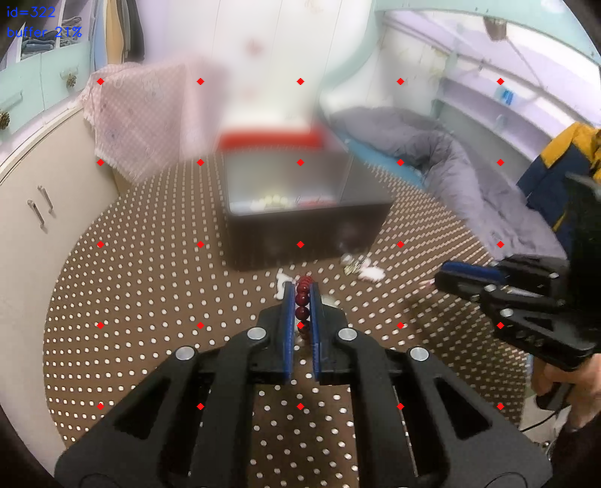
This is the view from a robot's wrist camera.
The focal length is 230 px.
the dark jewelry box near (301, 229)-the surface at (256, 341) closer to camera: the surface at (256, 341)
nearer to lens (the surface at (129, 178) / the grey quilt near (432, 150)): the surface at (129, 178)
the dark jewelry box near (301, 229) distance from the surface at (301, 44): 161.6 centimeters
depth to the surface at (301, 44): 119.1 centimeters
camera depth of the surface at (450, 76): 141.1 centimeters
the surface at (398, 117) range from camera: 132.9 centimeters
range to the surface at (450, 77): 141.5 centimeters
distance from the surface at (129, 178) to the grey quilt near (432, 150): 144.5 centimeters
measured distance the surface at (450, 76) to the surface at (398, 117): 94.4 centimeters
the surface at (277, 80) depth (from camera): 135.3 centimeters
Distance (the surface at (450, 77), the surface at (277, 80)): 154.4 centimeters
